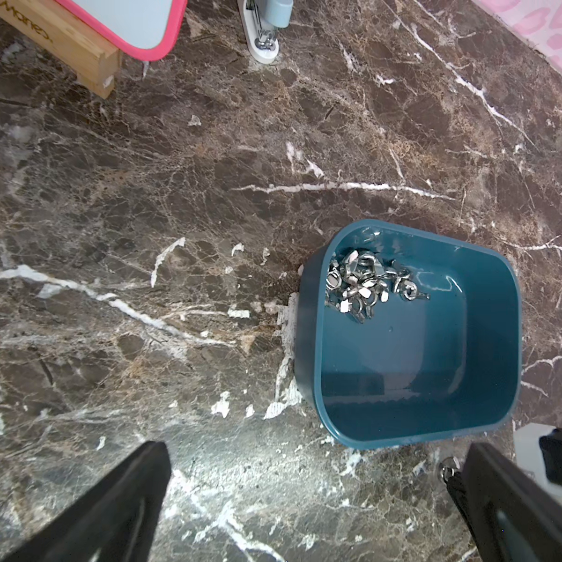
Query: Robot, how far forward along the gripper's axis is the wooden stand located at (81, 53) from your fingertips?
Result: Ignoring sideways offset, the wooden stand located at (81, 53) is ahead of the fingertips along the gripper's axis by 5.8 in.
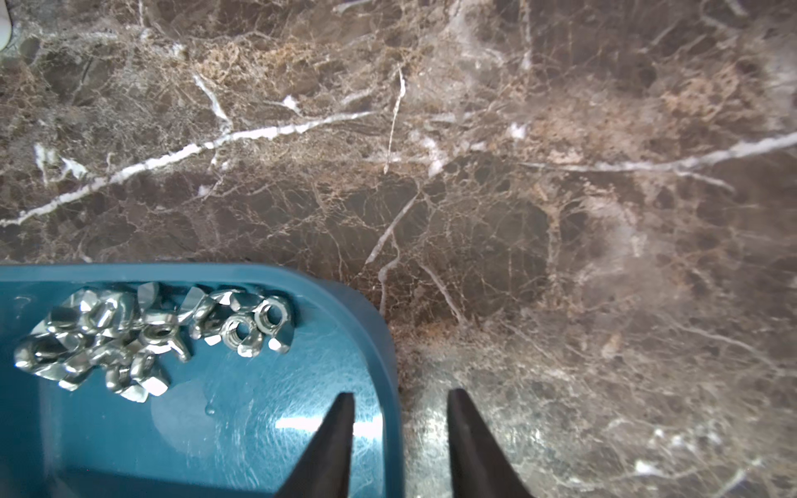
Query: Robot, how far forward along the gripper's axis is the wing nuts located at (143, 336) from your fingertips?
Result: Ignoring sideways offset, the wing nuts located at (143, 336) is ahead of the fingertips along the gripper's axis by 2.3 in.
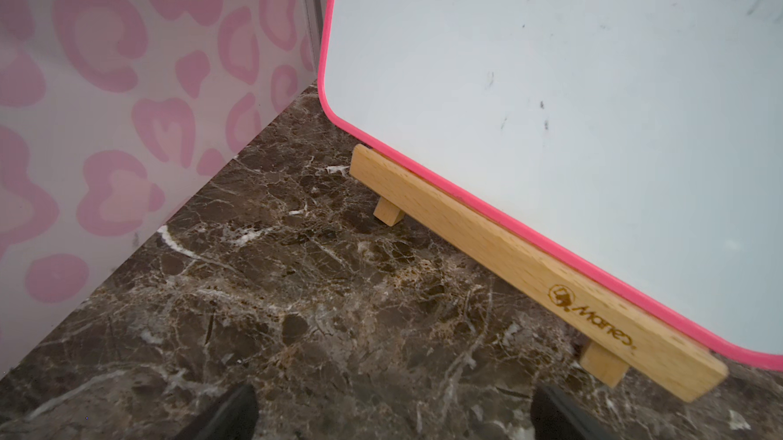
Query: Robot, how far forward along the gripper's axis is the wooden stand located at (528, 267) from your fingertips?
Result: Ignoring sideways offset, the wooden stand located at (528, 267) is ahead of the fingertips along the gripper's axis by 2.0 in.
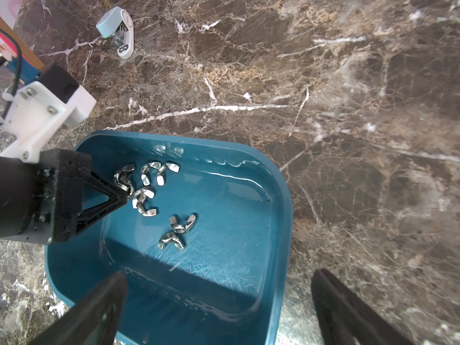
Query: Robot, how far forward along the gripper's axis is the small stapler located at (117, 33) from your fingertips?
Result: Ignoring sideways offset, the small stapler located at (117, 33) is ahead of the fingertips along the gripper's axis by 11.3 in.
